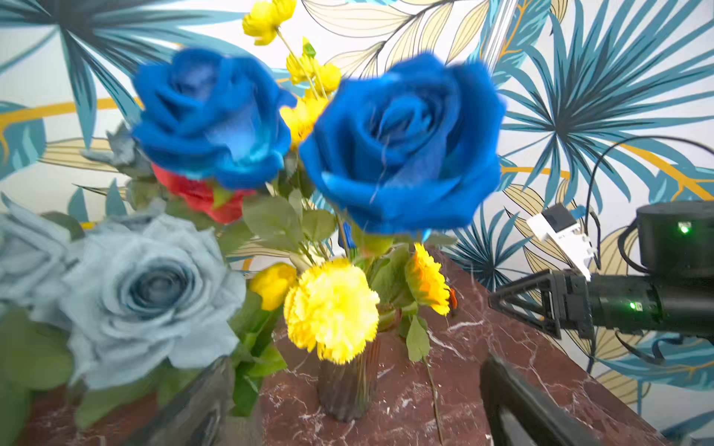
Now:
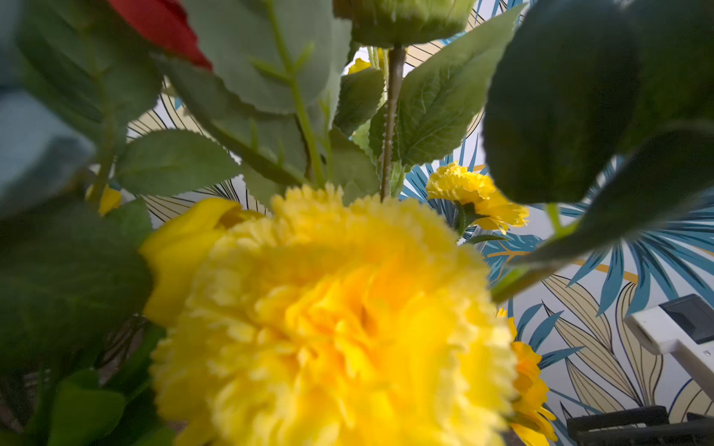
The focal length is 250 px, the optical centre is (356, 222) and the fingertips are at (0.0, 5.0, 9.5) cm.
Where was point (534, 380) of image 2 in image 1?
[429, 285]
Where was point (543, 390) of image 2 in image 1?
[434, 288]
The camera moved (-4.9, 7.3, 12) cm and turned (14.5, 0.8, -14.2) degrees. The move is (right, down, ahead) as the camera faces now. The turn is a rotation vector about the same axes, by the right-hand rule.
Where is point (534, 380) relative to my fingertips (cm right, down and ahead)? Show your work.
Match in image 1: (429, 285)
Lens distortion: small
Corrected for the turn = (429, 285) rotated by (-14.5, -0.8, 14.2) degrees = (405, 376)
Parallax in x = 405 − 534 = -129 px
Pixels from centre = 405 − 356 = 49 px
Depth = (focal length × move right − pixels from centre × move ahead) / parallax = (250 × (-4.9) − 49 × 12) / (-129) = (-1225 − 588) / (-129) = -1813 / (-129) = 14.1 cm
Right of the camera ≈ 10.1 cm
Down from the camera ≈ 8.4 cm
From the fingertips = (right, down, depth) − fingertips = (10.1, 8.4, 14.1) − (0.0, 5.0, 9.5) = (10.1, 3.4, 4.6) cm
Would the fingertips close on that exact spot? no
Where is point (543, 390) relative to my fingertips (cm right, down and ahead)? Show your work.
Match in image 1: (434, 288)
Lens distortion: small
Corrected for the turn = (434, 288) rotated by (-14.5, -0.8, 14.2) degrees = (410, 381)
Parallax in x = 410 − 543 = -133 px
Pixels from centre = 410 − 356 = 54 px
Depth = (focal length × move right − pixels from centre × move ahead) / parallax = (250 × (-4.9) − 54 × 12) / (-133) = (-1225 − 648) / (-133) = -1873 / (-133) = 14.1 cm
Right of the camera ≈ 10.6 cm
Down from the camera ≈ 8.9 cm
From the fingertips = (right, down, depth) − fingertips = (10.6, 8.9, 14.1) − (0.0, 5.0, 9.5) = (10.6, 3.9, 4.6) cm
Would the fingertips close on that exact spot? no
